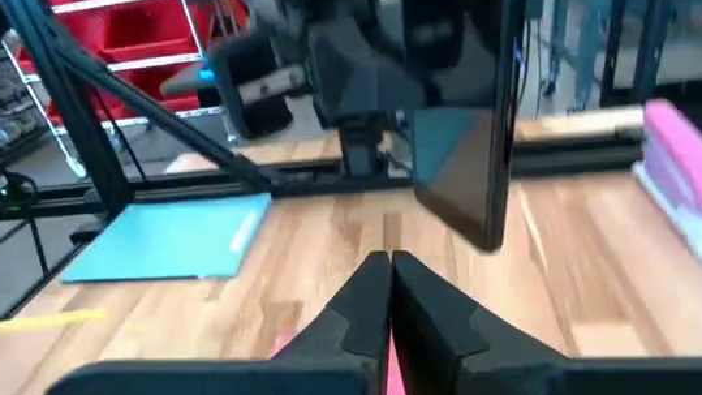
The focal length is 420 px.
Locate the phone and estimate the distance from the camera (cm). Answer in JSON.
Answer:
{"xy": [466, 107], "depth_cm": 20.5}

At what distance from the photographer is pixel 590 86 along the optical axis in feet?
8.072

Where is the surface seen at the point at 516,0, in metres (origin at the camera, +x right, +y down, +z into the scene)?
(0.065, -0.077, 0.167)

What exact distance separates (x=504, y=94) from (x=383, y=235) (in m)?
0.306

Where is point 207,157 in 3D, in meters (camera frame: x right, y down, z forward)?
(-0.191, -0.054, 0.568)

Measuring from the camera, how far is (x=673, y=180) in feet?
1.363

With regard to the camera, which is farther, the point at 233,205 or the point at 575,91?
the point at 575,91

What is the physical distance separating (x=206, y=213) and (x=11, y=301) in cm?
23.7

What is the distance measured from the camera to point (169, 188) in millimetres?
647

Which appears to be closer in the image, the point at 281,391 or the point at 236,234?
the point at 281,391

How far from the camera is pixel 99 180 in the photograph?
60.3cm

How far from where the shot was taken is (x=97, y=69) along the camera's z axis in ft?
1.713

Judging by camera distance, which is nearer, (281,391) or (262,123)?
(281,391)

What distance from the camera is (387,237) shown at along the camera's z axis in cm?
47.4

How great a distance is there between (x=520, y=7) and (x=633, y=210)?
1.237 ft

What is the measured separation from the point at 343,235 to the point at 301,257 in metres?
0.055

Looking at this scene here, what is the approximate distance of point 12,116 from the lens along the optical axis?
11.454 feet

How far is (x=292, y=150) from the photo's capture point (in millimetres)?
729
